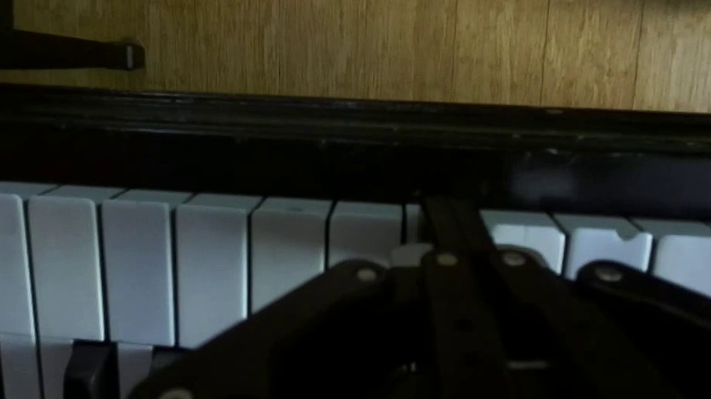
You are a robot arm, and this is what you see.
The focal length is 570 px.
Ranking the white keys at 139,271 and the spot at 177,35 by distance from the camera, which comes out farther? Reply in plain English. The spot at 177,35 is the farther one.
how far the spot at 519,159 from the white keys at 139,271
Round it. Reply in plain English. About 0.12 meters, straight-line.
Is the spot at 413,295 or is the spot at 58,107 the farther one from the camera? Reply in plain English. the spot at 58,107
